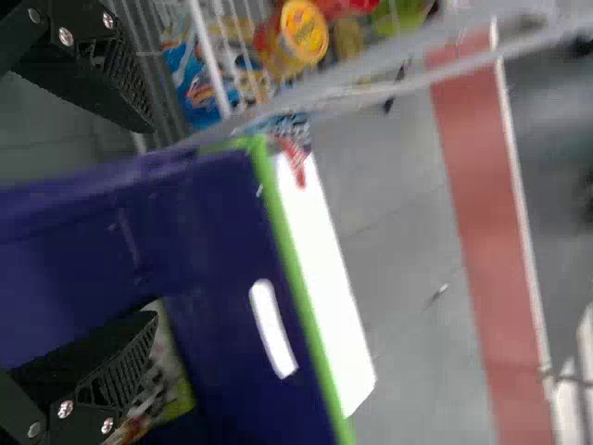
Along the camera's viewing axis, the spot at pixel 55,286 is 46 cm out.
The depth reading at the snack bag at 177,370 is 52 cm.
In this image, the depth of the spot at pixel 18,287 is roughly 43 cm.
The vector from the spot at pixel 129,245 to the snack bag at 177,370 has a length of 19 cm.
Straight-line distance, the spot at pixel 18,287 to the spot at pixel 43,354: 9 cm.
